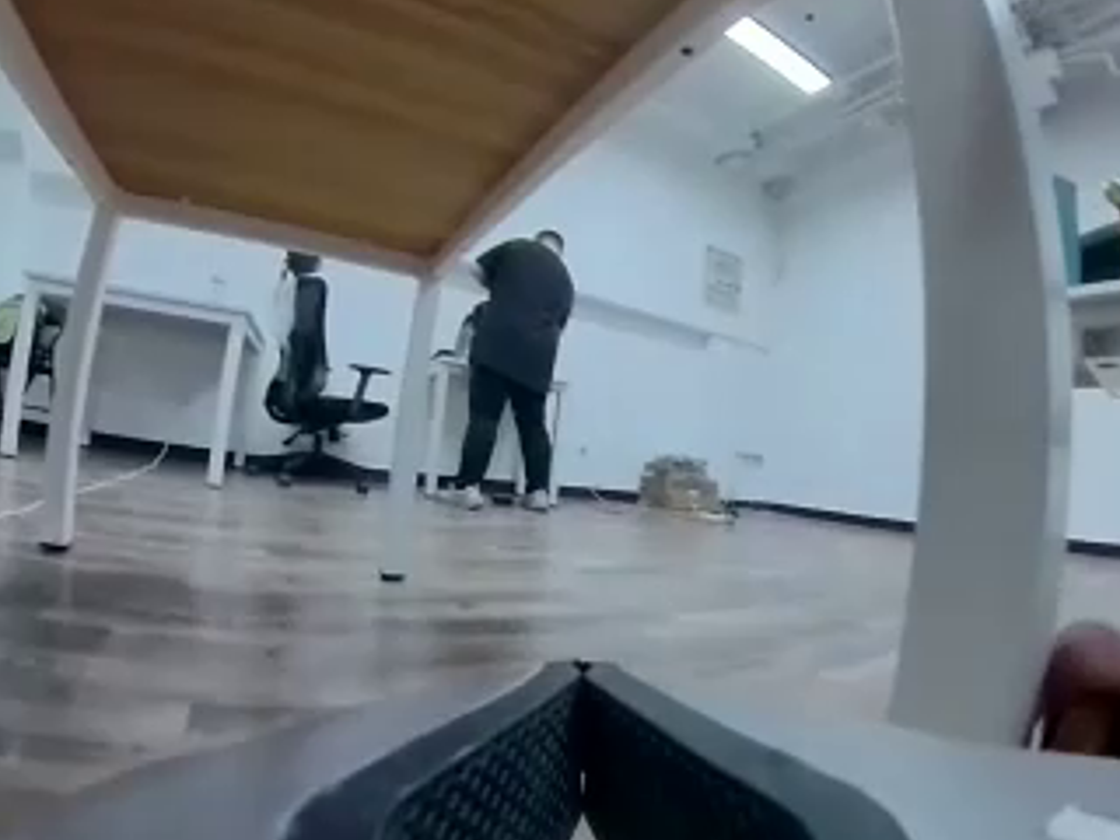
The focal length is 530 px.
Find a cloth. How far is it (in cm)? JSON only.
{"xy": [530, 285], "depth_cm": 262.4}
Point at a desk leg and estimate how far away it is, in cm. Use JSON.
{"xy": [397, 540], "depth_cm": 110.8}
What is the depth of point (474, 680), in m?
0.650
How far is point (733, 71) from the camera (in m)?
3.442
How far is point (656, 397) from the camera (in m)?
4.065
